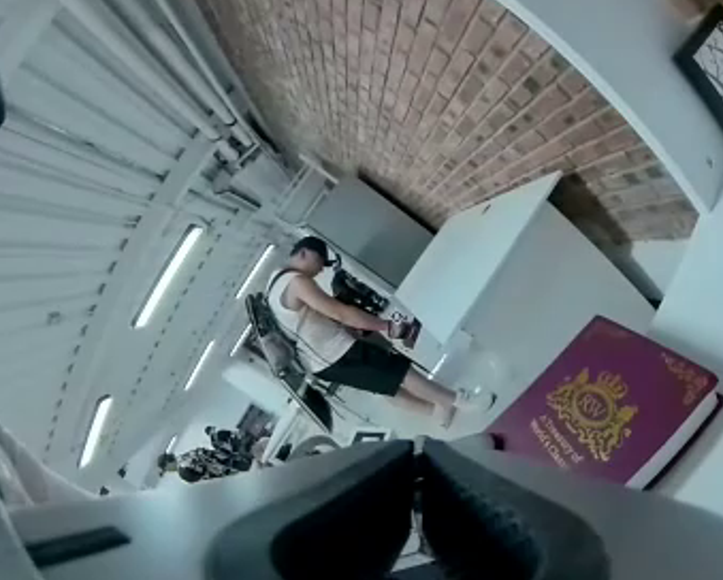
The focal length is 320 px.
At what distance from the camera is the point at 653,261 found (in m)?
0.75

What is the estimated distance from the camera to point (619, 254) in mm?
873

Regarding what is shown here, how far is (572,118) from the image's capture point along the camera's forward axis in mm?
619

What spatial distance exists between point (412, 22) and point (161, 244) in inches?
117.38

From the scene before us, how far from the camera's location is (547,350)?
35.58 inches

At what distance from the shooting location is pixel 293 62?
1.42 meters

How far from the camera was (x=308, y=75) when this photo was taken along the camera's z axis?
1.43 meters

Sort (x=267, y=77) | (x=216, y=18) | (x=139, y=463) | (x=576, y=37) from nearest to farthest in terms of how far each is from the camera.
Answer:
(x=576, y=37) < (x=216, y=18) < (x=267, y=77) < (x=139, y=463)

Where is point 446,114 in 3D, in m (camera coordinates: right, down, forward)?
(0.272, -0.600, 0.987)

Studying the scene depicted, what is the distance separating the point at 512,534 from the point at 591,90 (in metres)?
0.81

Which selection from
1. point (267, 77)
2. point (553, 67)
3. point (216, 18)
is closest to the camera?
point (553, 67)

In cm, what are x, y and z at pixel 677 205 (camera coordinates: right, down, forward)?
(75.6, -21.2, 54.6)

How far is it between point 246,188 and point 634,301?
3.31 meters

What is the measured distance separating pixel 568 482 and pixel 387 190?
86.62 inches

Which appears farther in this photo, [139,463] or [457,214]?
[139,463]

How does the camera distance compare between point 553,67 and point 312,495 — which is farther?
point 553,67

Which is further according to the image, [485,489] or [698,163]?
[698,163]

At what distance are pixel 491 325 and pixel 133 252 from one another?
291.8 centimetres

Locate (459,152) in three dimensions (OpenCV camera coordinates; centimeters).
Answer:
(36.2, -53.1, 113.8)

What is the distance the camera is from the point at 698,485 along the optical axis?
0.17 m

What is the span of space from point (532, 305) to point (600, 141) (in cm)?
50.2

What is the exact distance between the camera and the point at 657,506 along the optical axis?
1.82 inches

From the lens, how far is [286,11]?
3.473ft
